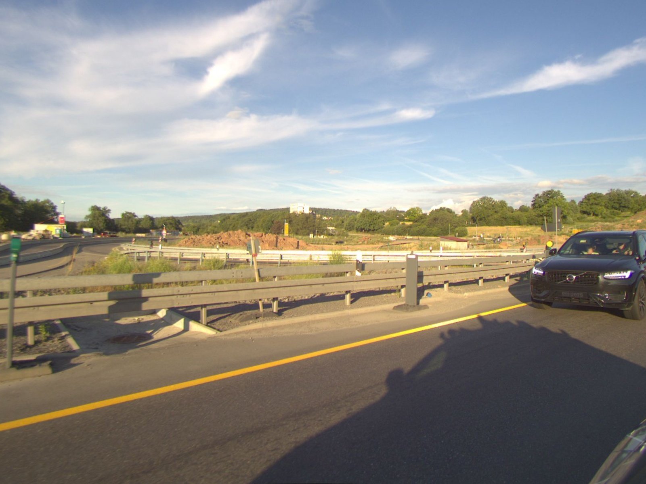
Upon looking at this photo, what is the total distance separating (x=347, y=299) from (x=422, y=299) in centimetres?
179

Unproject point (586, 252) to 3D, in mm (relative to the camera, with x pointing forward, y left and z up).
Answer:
(9074, -5912, -216)

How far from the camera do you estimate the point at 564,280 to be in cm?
816

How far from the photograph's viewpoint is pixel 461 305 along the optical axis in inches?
361

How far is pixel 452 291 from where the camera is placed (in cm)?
1130

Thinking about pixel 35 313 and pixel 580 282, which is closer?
pixel 35 313

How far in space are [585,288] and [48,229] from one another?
91988mm

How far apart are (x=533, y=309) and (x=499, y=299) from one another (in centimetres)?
156

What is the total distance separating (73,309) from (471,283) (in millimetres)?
11653

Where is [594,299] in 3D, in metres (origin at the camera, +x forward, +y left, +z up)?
(7.87, -5.28, -1.07)

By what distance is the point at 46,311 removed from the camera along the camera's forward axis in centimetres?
525

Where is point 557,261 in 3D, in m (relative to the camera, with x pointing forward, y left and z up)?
(8.40, -4.88, -0.39)

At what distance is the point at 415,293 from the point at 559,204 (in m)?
18.4

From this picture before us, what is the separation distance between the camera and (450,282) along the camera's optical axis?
13.9m

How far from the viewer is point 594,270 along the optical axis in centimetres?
785

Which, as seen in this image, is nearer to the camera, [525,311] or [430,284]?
[525,311]

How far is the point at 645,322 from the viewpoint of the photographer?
7357 millimetres

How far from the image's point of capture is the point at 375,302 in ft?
30.4

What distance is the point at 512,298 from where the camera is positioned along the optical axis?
1035 centimetres

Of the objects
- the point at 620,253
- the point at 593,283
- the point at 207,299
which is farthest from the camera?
the point at 620,253

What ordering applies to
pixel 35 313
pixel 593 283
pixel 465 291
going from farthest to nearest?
pixel 465 291 → pixel 593 283 → pixel 35 313

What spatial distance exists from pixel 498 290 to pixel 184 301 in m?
9.22

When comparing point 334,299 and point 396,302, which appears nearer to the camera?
point 396,302
